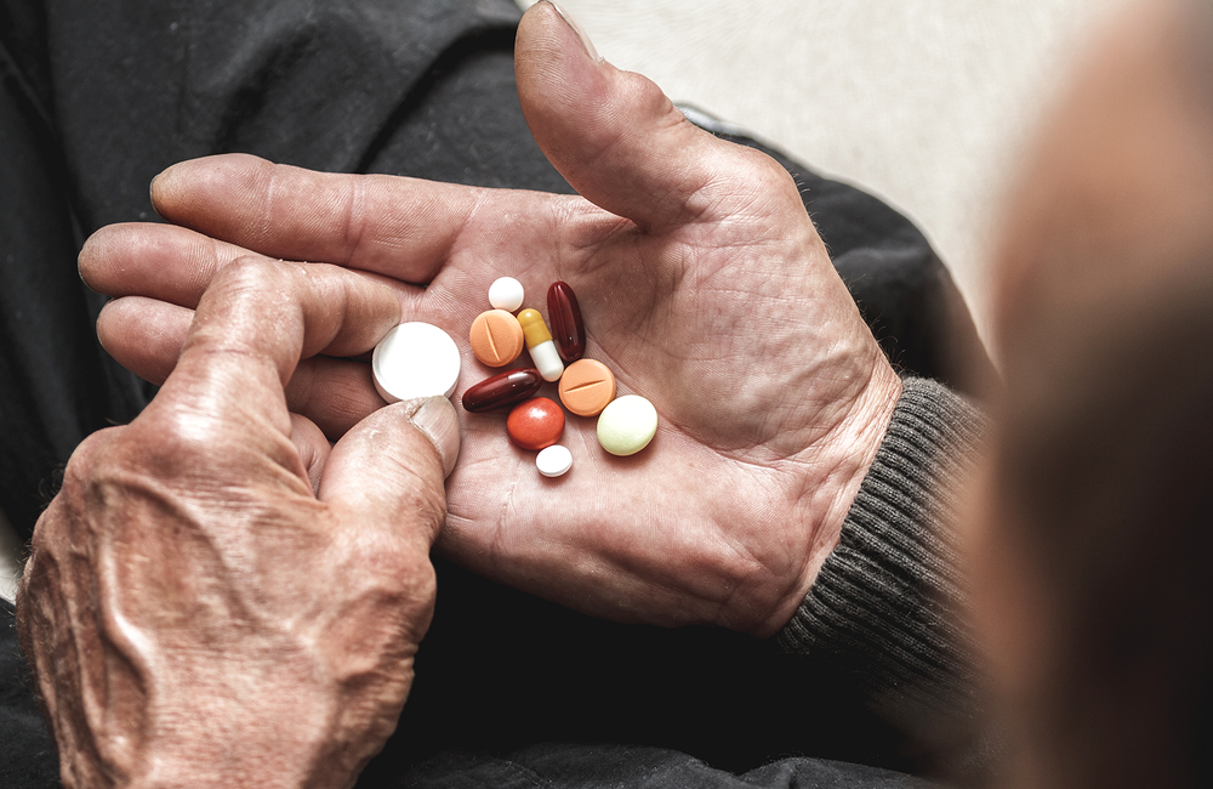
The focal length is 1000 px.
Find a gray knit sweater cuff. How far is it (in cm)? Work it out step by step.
Location: (899, 566)
Endpoints: (877, 707), (933, 381)
Span in the image = √((933 − 877)² + (707 − 381)²) = 331 px
True span ≈ 7.3 cm
Distance from the camera = focal length × true span / span in the image = 1000 × 7.3 / 331 = 22.1 cm
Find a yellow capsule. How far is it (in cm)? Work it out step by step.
Location: (541, 345)
Endpoints: (525, 310), (557, 380)
Span in the image = √((557 − 525)² + (380 − 310)²) = 77 px
True span ≈ 1.8 cm
Distance from the camera = focal length × true span / span in the image = 1000 × 1.8 / 77 = 23.4 cm
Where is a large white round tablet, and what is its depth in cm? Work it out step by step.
Location: (415, 363)
Endpoints: (371, 369), (459, 355)
Span in the image = √((459 − 371)² + (369 − 355)²) = 89 px
True span ≈ 2.0 cm
Distance from the camera = focal length × true span / span in the image = 1000 × 2.0 / 89 = 22.5 cm
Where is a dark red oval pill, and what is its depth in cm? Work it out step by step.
Location: (565, 322)
Endpoints: (557, 282), (574, 361)
Span in the image = √((574 − 557)² + (361 − 282)²) = 81 px
True span ≈ 1.9 cm
Distance from the camera = focal length × true span / span in the image = 1000 × 1.9 / 81 = 23.5 cm
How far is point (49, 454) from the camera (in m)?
0.252
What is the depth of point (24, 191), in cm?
24.9
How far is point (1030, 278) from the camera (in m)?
0.106
